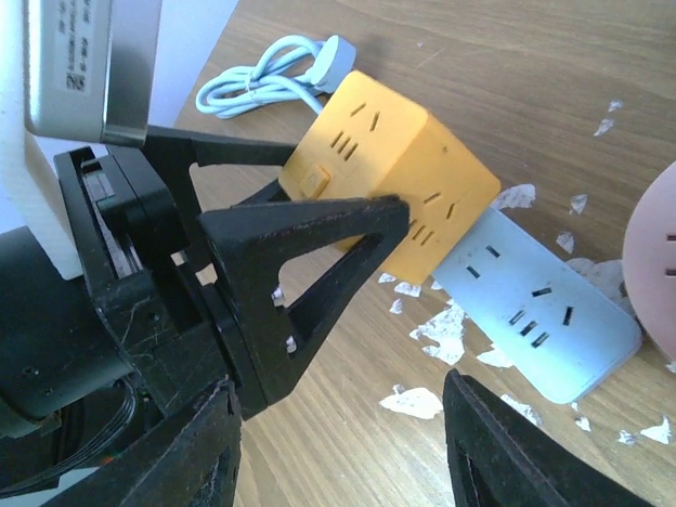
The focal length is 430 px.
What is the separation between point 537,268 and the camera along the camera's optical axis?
17.6 centimetres

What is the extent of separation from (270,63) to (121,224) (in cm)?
28.6

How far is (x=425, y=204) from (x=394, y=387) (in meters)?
0.117

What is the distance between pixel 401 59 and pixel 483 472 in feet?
0.924

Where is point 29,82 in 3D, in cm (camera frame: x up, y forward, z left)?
(3.6, 8.9, 6.5)

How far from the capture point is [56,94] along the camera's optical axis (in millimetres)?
92

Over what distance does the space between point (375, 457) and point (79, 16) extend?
22.8 centimetres

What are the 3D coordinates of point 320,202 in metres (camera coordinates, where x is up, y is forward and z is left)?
(0.016, 0.131, 0.006)

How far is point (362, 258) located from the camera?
149 millimetres

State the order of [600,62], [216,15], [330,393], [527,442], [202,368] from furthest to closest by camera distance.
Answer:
[216,15], [330,393], [600,62], [202,368], [527,442]

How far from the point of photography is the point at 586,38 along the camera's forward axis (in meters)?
0.215

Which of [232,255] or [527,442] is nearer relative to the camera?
[527,442]

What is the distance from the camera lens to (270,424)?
287 mm

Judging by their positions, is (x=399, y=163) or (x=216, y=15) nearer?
(x=399, y=163)

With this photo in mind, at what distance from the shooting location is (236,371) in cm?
12.2

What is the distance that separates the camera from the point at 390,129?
0.153 m

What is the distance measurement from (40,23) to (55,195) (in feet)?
0.140

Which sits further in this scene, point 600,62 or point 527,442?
point 600,62

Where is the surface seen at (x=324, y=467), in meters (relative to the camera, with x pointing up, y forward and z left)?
(-0.127, 0.251, 0.008)

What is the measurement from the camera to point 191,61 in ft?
1.703

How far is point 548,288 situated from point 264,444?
0.690 ft

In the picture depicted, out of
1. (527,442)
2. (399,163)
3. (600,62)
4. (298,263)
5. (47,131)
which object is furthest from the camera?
(298,263)

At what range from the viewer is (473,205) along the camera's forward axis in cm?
17.5
